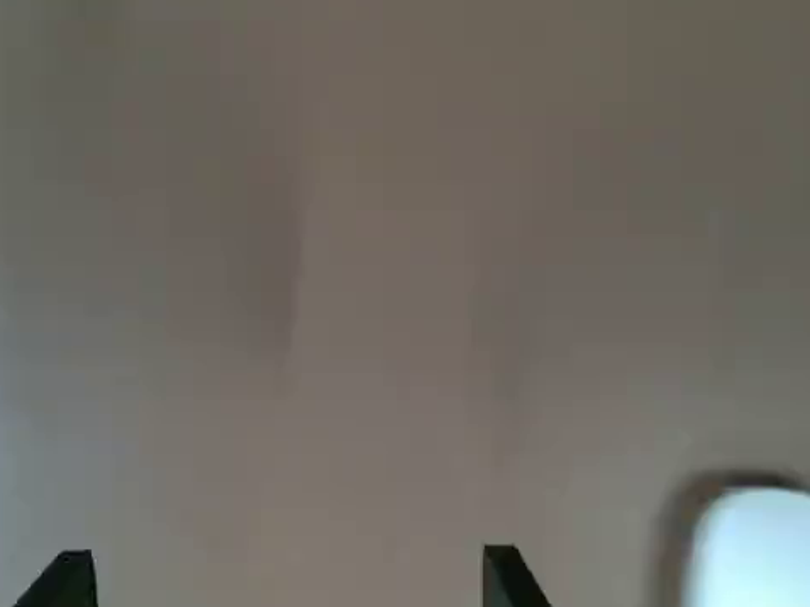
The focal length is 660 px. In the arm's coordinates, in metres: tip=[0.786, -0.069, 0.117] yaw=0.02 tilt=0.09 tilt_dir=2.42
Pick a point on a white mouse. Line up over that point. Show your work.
White mouse: pixel (775, 590)
Spot straight below the gripper: (328, 442)
Gap right in the image ≈ 0.168 m
Gap up in the image ≈ -0.053 m
Image right, in the arm's axes = (cos(yaw), sin(yaw)) = (cos(0.02), sin(0.02)) = (1.000, 0.020)
Image up, in the arm's axes = (-sin(yaw), cos(yaw)) = (-0.020, 1.000)
Move = gap right × image right + gap up × image up = 0.168 × (1.000, 0.020) + (-0.053) × (-0.020, 1.000) = (0.169, -0.050) m
New position = tip + move = (0.786, -0.069) + (0.169, -0.050) = (0.955, -0.119) m
Length of the move = √(0.169² + (-0.050)²) = 0.176 m
Lined up to begin with (within 0.02 m)? 0.176 ≥ 0.02, so no
